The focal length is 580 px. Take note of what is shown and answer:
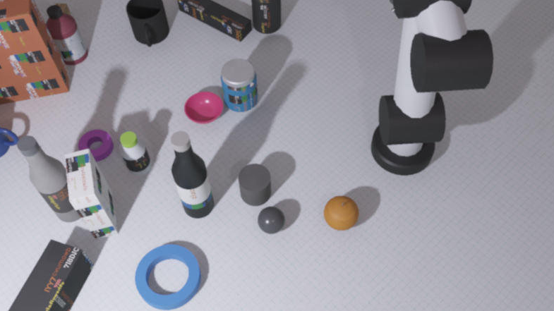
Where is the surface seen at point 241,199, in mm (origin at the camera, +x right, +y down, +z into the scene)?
(-70, 85, 1132)

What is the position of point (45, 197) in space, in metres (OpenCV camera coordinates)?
(-0.410, 0.074, 1.027)

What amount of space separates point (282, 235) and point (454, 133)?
0.423 m

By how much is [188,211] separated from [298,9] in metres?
0.597

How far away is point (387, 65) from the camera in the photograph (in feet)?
4.289

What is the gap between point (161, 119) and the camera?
48.71 inches

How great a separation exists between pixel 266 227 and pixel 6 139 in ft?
1.897

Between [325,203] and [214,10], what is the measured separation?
1.793 feet

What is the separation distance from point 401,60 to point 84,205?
59.3 cm

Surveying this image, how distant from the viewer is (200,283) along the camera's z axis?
104.0 centimetres

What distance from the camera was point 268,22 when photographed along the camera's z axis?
1.324m

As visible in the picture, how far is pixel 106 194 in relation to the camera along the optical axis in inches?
42.18

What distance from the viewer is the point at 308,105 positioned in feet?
4.104

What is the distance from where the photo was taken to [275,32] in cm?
136.7

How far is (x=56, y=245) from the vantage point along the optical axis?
1.006 metres

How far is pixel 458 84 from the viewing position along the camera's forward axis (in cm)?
89.9

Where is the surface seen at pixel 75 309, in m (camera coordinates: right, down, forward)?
(-0.355, 0.271, 1.021)

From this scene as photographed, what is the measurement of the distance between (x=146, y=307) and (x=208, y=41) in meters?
0.633

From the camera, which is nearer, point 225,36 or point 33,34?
point 33,34
